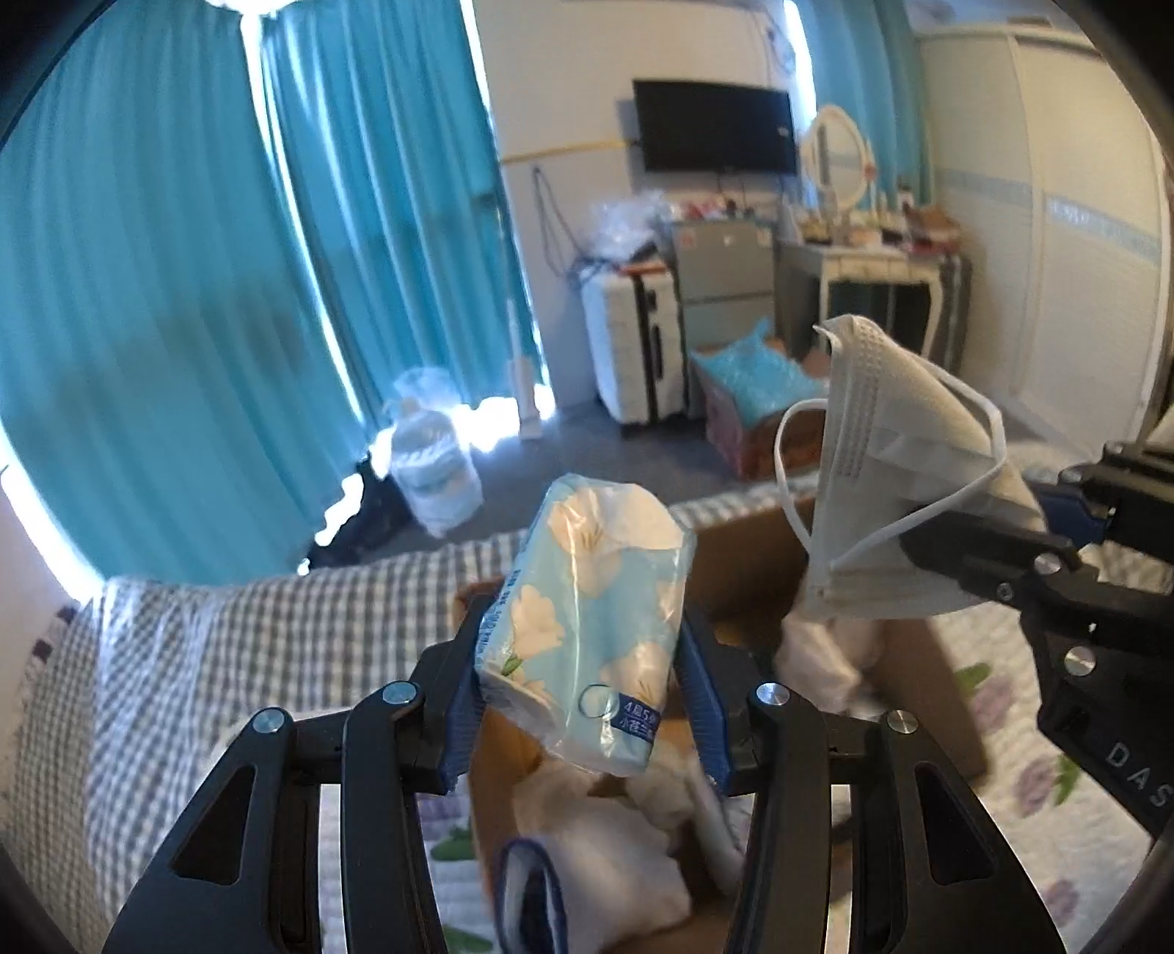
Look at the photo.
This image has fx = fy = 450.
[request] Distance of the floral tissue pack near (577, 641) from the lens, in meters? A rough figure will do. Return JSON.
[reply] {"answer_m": 0.10}
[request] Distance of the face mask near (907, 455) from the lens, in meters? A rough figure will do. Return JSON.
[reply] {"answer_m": 0.08}
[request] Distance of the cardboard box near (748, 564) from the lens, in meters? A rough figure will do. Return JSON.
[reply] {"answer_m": 0.25}
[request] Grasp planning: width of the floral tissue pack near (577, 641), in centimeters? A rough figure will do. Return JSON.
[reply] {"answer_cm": 4}
